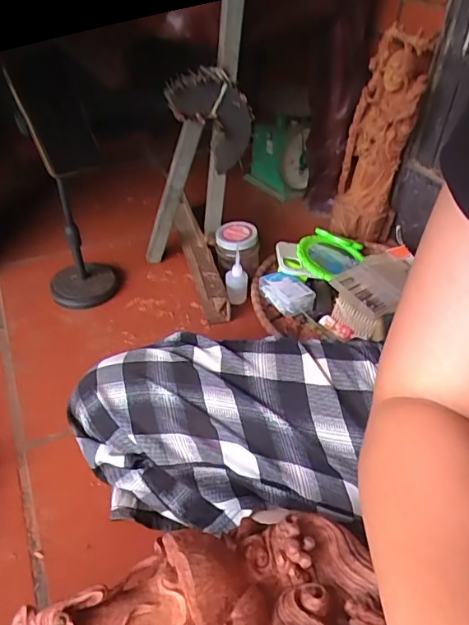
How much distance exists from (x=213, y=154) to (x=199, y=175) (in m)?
0.130

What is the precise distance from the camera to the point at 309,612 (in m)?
0.271

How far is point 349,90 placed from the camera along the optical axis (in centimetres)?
82.0

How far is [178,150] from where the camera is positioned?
27.46 inches

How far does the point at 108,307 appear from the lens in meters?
0.773

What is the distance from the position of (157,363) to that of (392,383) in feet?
0.934

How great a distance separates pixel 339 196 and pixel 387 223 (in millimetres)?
104

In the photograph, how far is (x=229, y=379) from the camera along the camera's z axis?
0.468 m

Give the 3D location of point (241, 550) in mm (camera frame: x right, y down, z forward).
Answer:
(5, 156, 316)

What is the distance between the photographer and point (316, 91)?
0.877 meters

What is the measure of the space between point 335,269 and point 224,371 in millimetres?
395

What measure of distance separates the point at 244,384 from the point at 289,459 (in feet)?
0.264

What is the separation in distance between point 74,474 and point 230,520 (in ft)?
0.708

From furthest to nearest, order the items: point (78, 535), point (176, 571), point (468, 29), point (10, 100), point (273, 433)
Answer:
1. point (468, 29)
2. point (10, 100)
3. point (78, 535)
4. point (273, 433)
5. point (176, 571)

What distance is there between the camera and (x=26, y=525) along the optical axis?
20.55 inches

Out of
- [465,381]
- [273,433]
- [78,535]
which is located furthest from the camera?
[78,535]

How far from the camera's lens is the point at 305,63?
79.9 cm

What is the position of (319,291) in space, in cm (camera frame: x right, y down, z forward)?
(13.6, -3.4, 76.9)

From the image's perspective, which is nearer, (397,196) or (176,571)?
(176,571)

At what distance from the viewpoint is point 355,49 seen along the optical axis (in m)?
0.823

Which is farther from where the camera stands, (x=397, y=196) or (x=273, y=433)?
(x=397, y=196)

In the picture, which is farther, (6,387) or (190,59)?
(6,387)

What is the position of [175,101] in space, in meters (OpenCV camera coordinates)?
(-0.077, -0.275, 0.627)
